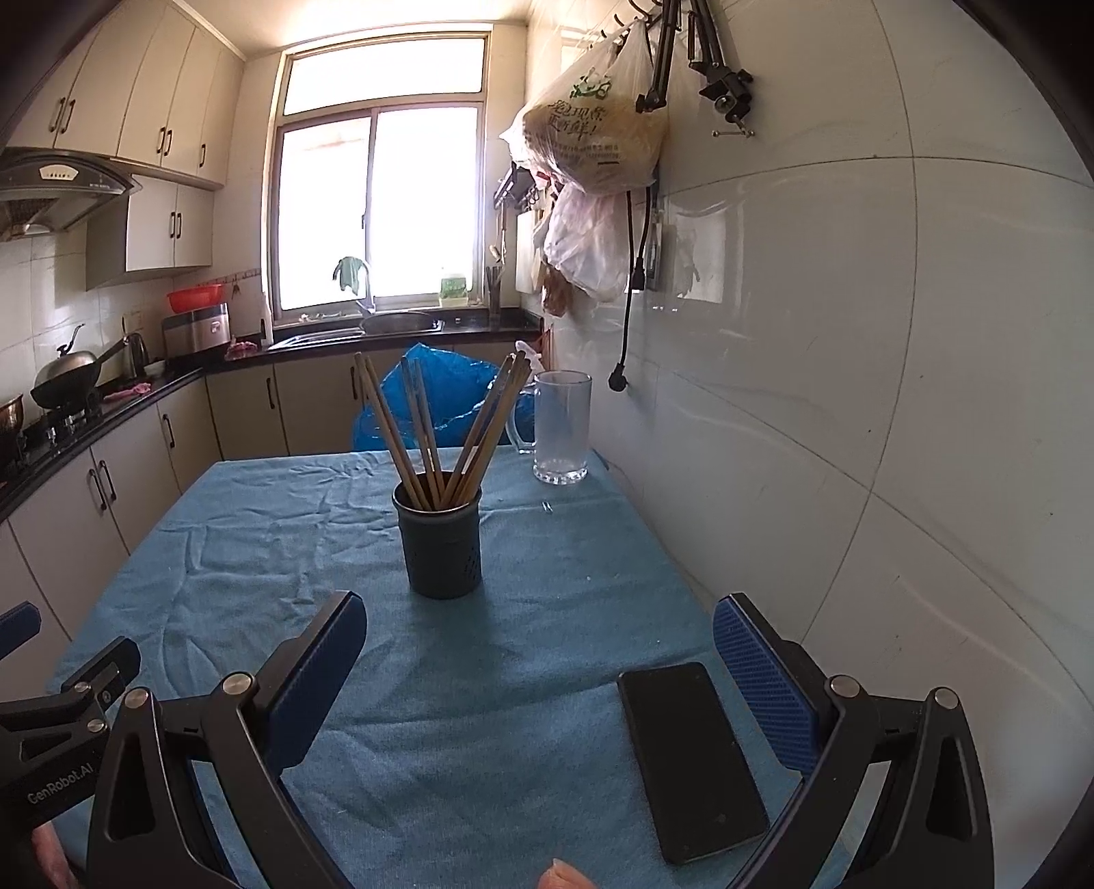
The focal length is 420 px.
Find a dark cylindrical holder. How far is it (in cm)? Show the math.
Location: (442, 554)
Endpoints: (402, 541), (479, 540)
Size in the image = sqrt((479 - 402)**2 + (541 - 540)**2) = 77 px
Actual size ~ 7.2 cm
Depth = focal length * actual size / size in the image = 420 * 7.2 / 77 = 39.3 cm
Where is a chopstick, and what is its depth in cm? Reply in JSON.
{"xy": [472, 440], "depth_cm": 38.2}
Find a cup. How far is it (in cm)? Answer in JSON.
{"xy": [564, 393], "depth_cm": 55.7}
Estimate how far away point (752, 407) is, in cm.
45.6
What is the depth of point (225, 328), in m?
1.353
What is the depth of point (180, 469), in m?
1.158
